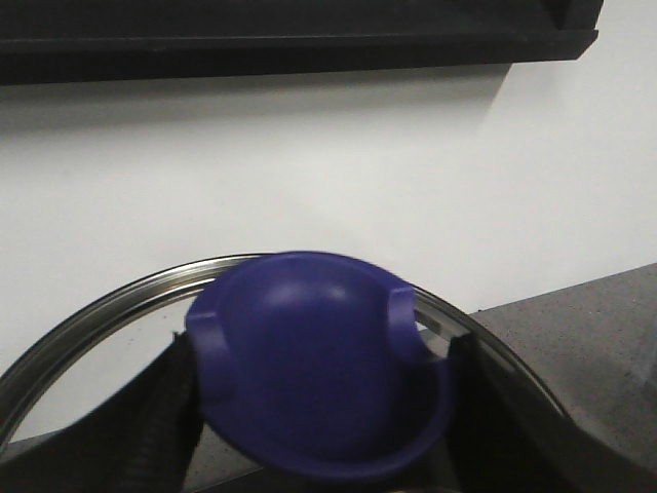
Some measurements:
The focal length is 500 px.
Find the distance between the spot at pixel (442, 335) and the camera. Estimated at 17.5cm.
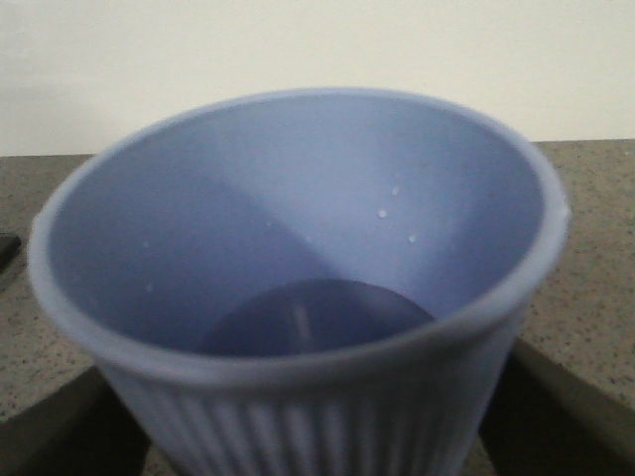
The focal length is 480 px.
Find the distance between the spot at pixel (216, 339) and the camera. Estimated at 11.6cm.
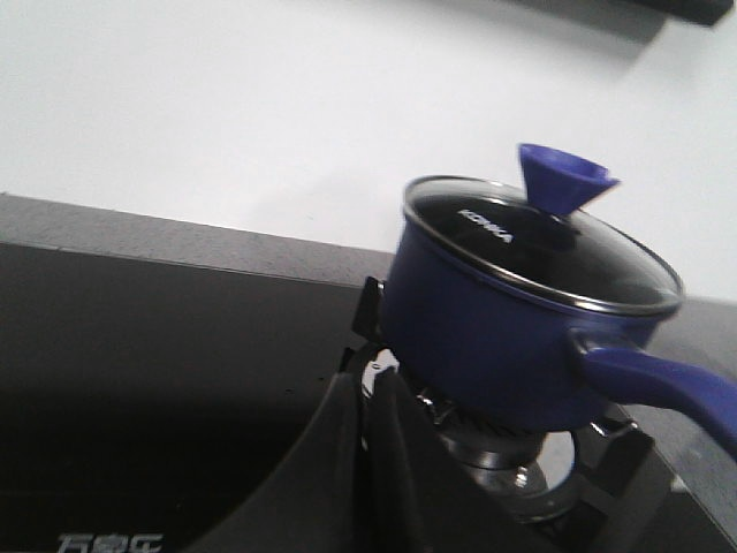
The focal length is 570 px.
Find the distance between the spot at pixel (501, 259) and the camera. Estimated at 28.0cm.
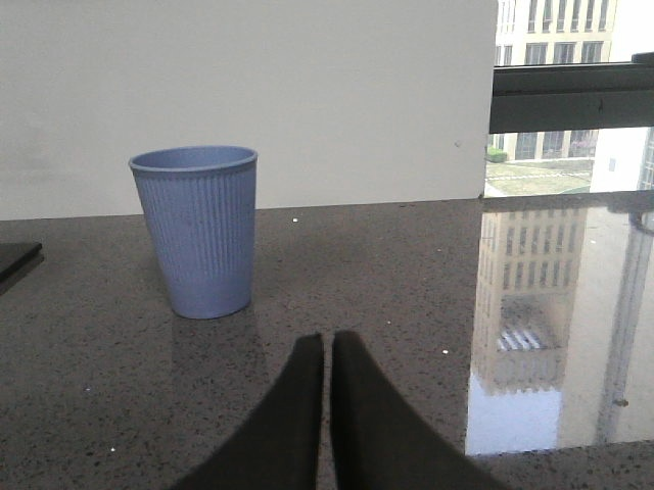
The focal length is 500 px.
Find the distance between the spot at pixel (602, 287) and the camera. Estimated at 37.6cm.
